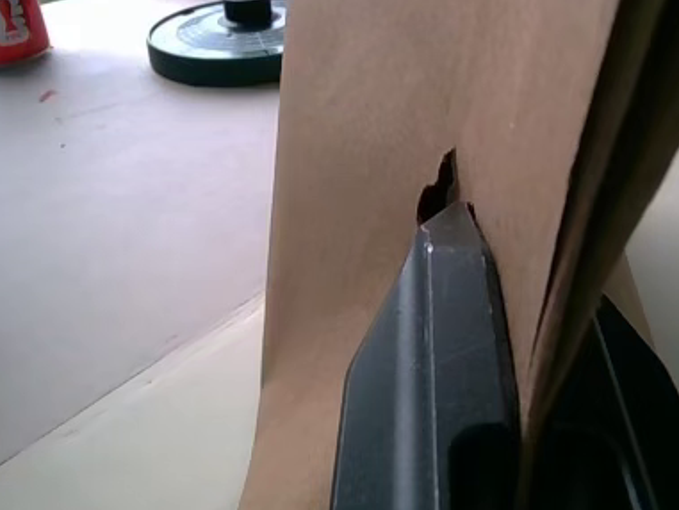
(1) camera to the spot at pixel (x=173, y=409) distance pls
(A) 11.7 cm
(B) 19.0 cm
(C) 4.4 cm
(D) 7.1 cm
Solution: (B)
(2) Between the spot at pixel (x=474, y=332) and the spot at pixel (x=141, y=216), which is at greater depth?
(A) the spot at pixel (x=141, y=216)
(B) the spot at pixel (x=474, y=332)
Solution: (A)
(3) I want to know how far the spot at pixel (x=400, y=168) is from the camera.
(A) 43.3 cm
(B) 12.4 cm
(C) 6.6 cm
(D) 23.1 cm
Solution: (B)
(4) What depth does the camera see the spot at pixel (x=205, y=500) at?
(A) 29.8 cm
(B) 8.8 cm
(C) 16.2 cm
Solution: (C)
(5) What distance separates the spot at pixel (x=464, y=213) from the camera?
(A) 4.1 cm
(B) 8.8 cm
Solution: (B)
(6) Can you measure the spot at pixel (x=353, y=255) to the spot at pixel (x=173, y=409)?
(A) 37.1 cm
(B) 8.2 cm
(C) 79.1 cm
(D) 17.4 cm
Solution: (B)
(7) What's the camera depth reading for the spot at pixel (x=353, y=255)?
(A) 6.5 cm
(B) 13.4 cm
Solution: (B)
